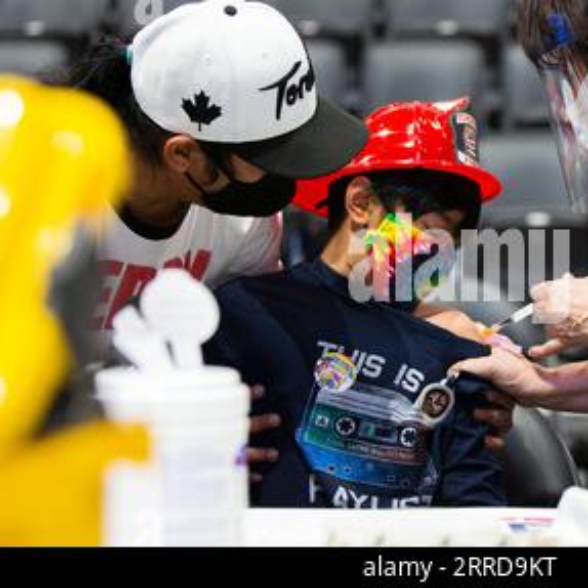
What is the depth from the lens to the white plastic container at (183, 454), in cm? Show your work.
Edge pixels: (172, 369), (172, 546)
Physical size across the view: about 14.8 cm
Size in the image = 546 - 369 = 177 px
Focal length: about 1380 px
Distance from the camera = focal length * physical size / size in the image = 1380 * 14.8 / 177 = 115.4 cm
